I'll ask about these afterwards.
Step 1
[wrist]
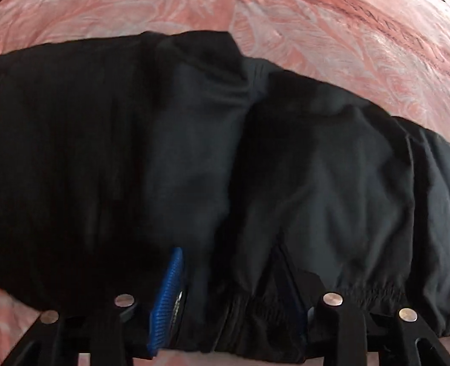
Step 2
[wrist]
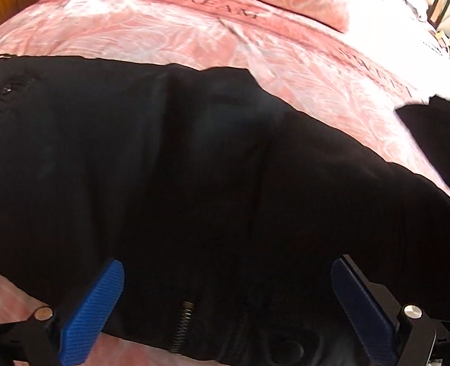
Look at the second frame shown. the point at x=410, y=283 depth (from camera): 14.5 cm
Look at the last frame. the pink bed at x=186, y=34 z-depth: 35.5 cm
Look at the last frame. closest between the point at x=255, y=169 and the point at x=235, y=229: The point at x=235, y=229
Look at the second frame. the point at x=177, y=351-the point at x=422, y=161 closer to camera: The point at x=177, y=351
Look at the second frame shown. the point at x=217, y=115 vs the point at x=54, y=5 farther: The point at x=54, y=5
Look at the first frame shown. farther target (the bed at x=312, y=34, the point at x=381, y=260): The bed at x=312, y=34
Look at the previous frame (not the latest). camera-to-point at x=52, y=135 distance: 14.6 cm
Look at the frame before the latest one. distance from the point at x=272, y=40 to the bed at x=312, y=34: 6.7 cm
